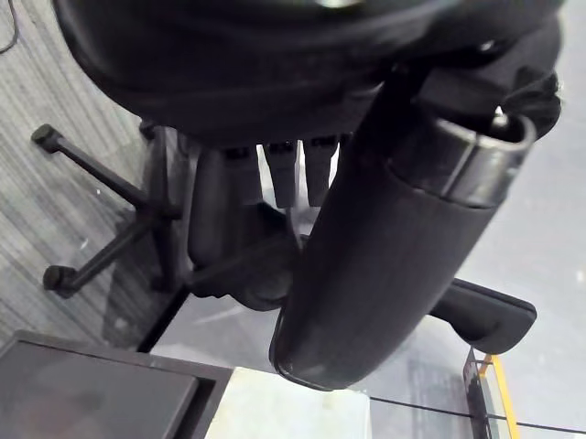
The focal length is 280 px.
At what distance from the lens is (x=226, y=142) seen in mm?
75

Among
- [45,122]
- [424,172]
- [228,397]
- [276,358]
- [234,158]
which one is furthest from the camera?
[45,122]

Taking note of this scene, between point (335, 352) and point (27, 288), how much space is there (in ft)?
3.001

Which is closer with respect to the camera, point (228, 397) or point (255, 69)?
point (255, 69)

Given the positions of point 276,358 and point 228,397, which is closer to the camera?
point 276,358

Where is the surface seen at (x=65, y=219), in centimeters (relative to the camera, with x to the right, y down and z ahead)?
(-64.2, -3.6, 73.6)

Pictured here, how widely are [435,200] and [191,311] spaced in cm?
116.2

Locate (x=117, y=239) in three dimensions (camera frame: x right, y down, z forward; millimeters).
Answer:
(-540, 19, 793)

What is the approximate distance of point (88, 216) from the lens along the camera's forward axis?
795 mm

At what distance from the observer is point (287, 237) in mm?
458

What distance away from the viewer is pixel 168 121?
0.060 m

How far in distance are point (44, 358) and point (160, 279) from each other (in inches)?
29.24

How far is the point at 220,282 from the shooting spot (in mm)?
519

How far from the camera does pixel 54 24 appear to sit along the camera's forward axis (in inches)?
25.79

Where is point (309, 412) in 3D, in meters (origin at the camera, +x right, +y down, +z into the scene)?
(0.003, 0.168, 0.258)

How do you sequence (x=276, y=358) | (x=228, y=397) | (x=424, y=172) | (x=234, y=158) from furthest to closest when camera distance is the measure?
(x=228, y=397) → (x=234, y=158) → (x=276, y=358) → (x=424, y=172)

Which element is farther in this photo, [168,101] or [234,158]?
[234,158]

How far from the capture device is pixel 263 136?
72 mm

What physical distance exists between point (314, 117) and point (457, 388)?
89.9 cm

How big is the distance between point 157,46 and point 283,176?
101 mm

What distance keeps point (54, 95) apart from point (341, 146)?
90.6 centimetres

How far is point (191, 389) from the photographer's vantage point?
0.975 feet

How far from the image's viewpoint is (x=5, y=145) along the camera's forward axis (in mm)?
596
